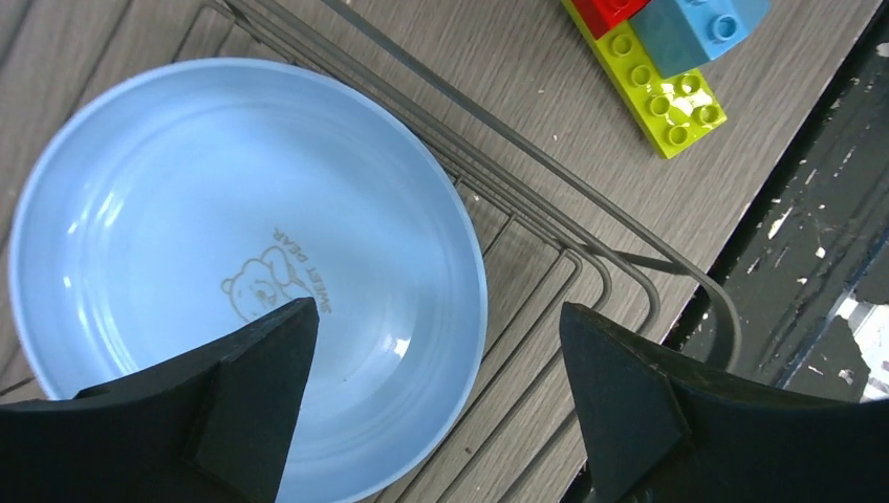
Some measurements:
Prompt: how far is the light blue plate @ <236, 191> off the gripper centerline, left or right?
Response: Approximately 90 millimeters left.

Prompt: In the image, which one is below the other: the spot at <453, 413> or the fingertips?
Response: In the image, the spot at <453, 413> is below the fingertips.

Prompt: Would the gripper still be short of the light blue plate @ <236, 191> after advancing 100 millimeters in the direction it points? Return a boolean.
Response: false

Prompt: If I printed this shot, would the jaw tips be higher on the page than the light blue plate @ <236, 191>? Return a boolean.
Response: False.

